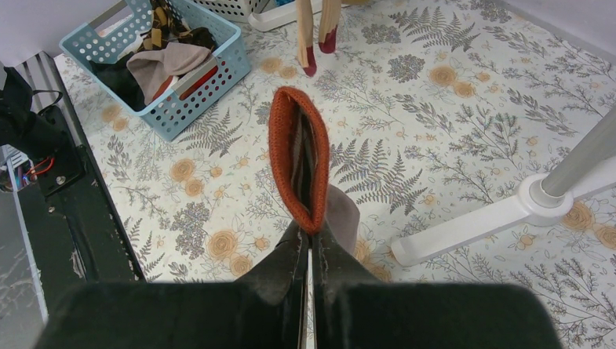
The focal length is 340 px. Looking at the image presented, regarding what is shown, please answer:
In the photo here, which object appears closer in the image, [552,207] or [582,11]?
[552,207]

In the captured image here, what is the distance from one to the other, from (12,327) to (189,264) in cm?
24.9

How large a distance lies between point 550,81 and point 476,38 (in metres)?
0.132

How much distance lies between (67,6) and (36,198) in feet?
1.453

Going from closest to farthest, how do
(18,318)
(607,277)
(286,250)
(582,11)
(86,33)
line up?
(286,250), (607,277), (18,318), (582,11), (86,33)

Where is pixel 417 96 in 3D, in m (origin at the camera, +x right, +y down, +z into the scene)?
(0.167, -0.119, 0.515)

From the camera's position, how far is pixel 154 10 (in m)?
0.644

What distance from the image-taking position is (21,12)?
2.278 ft

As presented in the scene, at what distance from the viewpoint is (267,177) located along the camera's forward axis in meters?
0.492

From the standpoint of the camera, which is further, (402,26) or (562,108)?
(402,26)

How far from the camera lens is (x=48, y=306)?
0.452m

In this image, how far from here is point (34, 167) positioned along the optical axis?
22.58 inches

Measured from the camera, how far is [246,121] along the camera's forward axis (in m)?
0.551

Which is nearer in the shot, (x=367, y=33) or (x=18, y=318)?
(x=18, y=318)

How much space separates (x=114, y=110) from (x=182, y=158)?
7.78 inches

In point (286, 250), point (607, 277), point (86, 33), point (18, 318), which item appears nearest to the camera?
point (286, 250)

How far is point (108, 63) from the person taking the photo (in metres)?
0.677

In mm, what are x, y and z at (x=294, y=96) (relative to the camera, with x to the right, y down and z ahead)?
(-5, -31, 137)

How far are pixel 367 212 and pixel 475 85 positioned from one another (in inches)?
10.29

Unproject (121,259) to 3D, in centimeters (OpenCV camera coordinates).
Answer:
(-25.9, 11.9, 46.9)

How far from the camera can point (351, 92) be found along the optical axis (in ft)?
1.772

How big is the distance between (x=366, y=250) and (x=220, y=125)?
311 millimetres

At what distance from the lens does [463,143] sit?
46.1cm
